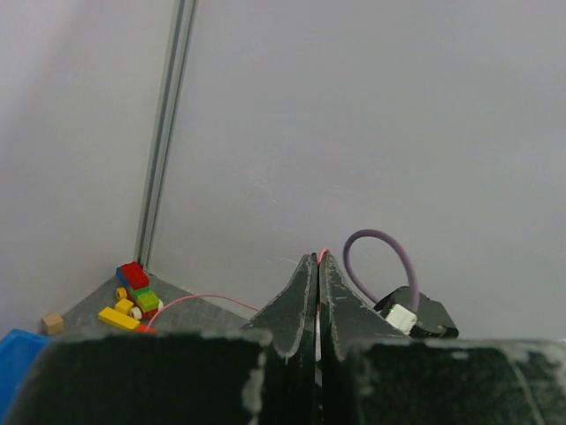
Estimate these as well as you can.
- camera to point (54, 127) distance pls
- Point (54, 127) has a depth from the camera of 578 millimeters.
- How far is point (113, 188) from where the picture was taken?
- The depth of point (113, 188) is 777 millimeters.
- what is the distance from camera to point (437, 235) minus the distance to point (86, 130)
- The additional distance from the camera to point (437, 235), beyond point (86, 130), is 104 millimeters.
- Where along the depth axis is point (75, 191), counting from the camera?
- The range from the camera to point (75, 191) is 678 millimeters.
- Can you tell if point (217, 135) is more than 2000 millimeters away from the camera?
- no
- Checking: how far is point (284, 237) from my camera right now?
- Looking through the camera, point (284, 237) is about 855 millimeters away.
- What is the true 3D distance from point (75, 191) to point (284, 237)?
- Measured in 3D, the distance from point (75, 191) to point (284, 237) is 404 millimeters.
